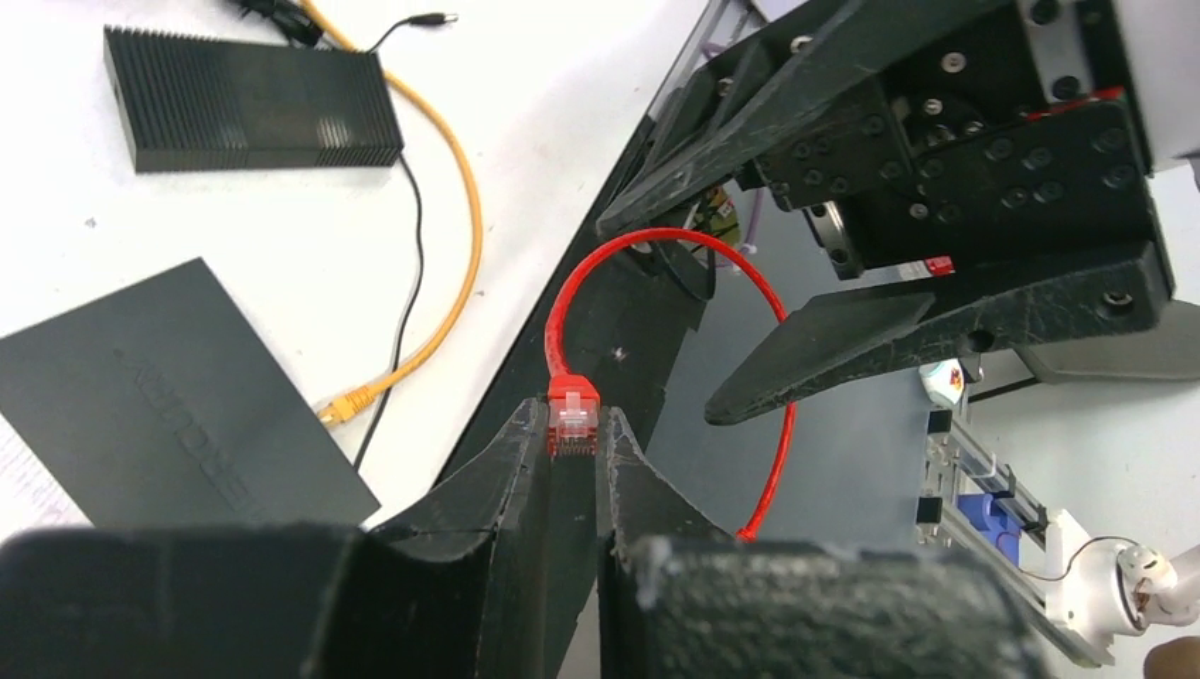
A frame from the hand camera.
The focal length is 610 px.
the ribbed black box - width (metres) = 0.07
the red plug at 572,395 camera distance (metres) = 0.15
